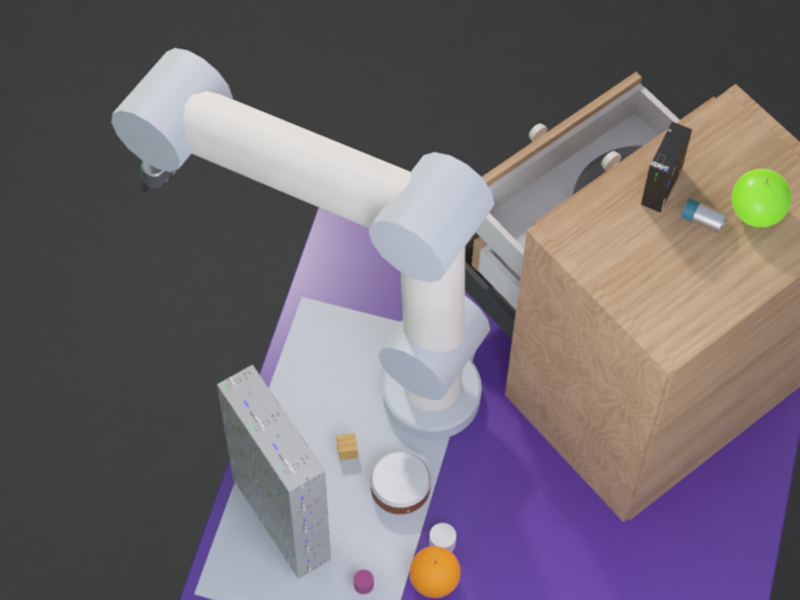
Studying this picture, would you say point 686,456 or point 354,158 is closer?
point 354,158

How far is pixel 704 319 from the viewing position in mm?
2180

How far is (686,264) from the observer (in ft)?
7.279

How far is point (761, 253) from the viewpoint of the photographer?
2.227 metres

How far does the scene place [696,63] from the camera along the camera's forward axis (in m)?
3.773

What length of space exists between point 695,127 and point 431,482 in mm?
631

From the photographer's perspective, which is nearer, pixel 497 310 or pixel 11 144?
pixel 497 310

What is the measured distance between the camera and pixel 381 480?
2523 mm

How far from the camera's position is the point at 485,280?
2604mm

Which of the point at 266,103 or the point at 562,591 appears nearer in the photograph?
the point at 562,591

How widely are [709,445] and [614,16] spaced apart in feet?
5.018

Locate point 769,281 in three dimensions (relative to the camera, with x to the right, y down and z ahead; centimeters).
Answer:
(45.0, -2.3, 220.8)

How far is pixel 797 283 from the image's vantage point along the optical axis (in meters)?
2.227

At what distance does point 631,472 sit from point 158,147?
75.4 centimetres

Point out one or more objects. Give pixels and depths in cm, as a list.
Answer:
- cube (347, 446): 255.7 cm
- can (400, 483): 252.1 cm

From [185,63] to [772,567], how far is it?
1.053m

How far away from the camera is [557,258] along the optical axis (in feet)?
7.286

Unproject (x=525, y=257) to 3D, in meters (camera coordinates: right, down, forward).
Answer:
(0.159, -0.054, 2.290)
